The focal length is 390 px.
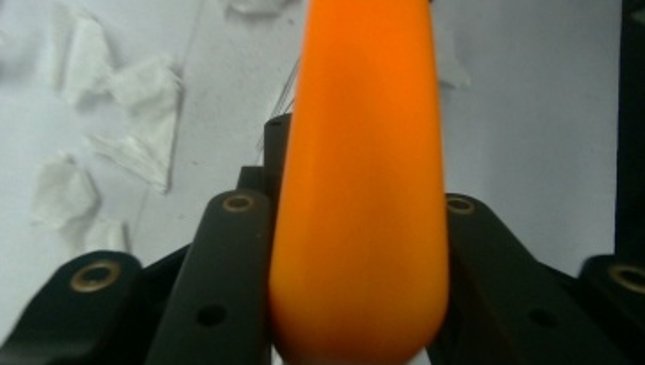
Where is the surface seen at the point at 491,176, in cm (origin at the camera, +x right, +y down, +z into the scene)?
(7.3, -0.3, 17.0)

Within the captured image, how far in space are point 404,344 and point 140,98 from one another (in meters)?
0.167

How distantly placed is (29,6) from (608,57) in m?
0.289

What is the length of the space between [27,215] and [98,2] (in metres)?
0.114

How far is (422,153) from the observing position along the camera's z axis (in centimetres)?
7.2

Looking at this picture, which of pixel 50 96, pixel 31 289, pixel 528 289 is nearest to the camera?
pixel 528 289

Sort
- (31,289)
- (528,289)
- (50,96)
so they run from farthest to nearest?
(50,96), (31,289), (528,289)

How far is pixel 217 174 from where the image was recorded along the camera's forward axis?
17.2 cm

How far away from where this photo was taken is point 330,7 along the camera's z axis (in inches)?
3.27

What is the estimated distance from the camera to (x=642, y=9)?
0.617ft

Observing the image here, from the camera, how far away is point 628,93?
0.179 meters

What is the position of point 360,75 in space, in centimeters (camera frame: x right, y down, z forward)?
(0.7, -2.1, 7.6)

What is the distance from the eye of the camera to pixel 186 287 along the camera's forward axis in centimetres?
6.1

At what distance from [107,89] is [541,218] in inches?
8.11

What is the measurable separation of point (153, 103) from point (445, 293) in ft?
0.531

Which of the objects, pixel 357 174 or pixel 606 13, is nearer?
pixel 357 174

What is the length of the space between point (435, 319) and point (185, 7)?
0.192 m

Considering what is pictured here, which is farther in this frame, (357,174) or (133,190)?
(133,190)

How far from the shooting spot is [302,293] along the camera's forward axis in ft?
0.205

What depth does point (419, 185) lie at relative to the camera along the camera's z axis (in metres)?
0.070

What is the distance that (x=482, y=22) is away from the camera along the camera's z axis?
187 millimetres

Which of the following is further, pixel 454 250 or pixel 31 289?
pixel 31 289

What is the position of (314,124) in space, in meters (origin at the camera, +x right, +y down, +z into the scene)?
(-0.002, -0.011, 0.073)
